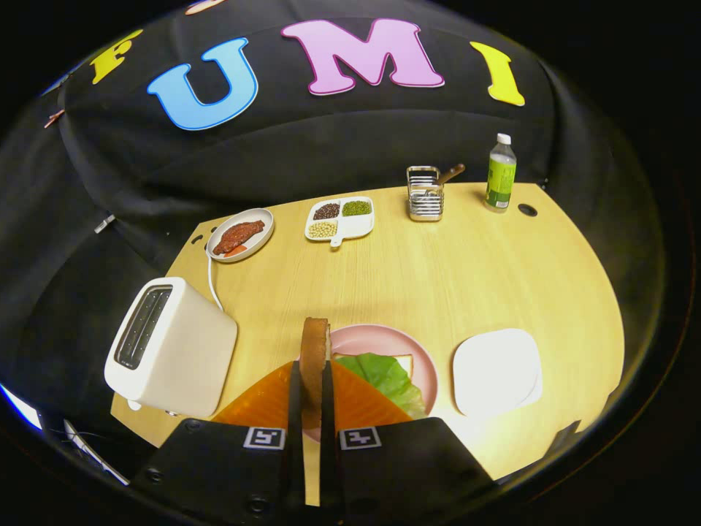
Which is further into the scene, the divided dish at 358,226 or the white tray at 495,371? divided dish
Which has the larger distance to the camera, the spot at 458,269 or the pink plate at 387,340? spot at 458,269
Estimate the distance that separates the white tray at 495,371 and the white toaster at 171,347. Give it in millimeters. Number only. 425
Find the distance between the divided dish at 358,226 and the oval dish at 263,219. Give it in millimeters. Number only. 279
How much farther from the viewer is the oval dish at 263,219 than the spot at 441,378, in millimeters? Number only. 340
Tell me how far into the scene the white toaster at 171,347 sits, measured from the camera. Give it in millimeters. Number only. 210
What distance separates the counter at 464,277 from the pink plate at 387,340, in millimeters? Number only. 183
I want to know how far the spot at 403,346 is from the camera. Give it in millimeters. Number only. 309
